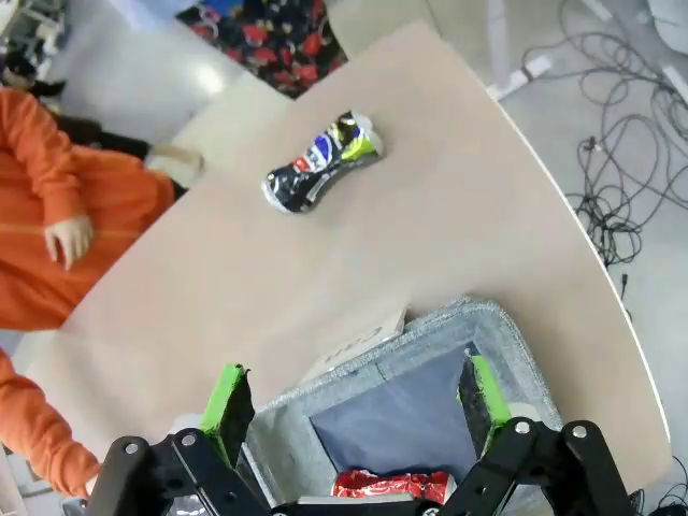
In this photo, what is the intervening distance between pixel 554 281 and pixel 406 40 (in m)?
0.322

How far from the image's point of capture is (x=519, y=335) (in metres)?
0.273

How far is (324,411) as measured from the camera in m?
0.410

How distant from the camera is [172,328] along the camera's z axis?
526 millimetres

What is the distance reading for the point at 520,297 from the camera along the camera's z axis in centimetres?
34.8

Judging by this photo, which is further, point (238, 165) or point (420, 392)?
point (238, 165)

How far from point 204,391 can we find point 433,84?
487mm

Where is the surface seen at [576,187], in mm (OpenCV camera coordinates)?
(724, -246, 1052)

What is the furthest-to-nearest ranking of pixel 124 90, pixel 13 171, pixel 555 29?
pixel 124 90, pixel 555 29, pixel 13 171

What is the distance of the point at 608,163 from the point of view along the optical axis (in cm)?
100.9

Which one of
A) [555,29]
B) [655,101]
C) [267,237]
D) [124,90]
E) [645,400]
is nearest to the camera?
[645,400]

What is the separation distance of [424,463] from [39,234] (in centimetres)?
78.5

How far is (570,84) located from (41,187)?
150.2cm

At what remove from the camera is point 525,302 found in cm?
34.6

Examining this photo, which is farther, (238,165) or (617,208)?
(617,208)

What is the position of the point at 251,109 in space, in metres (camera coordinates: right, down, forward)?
(-0.392, -0.659, 1.516)

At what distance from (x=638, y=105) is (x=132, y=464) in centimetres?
147.9

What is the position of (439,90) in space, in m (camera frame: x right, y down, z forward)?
(0.104, -0.194, 0.393)

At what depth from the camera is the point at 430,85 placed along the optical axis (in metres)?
0.397

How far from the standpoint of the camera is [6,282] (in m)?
0.562

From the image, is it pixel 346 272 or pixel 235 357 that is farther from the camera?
pixel 235 357

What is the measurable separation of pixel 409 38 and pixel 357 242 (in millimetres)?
257

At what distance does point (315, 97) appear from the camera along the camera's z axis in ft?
1.494
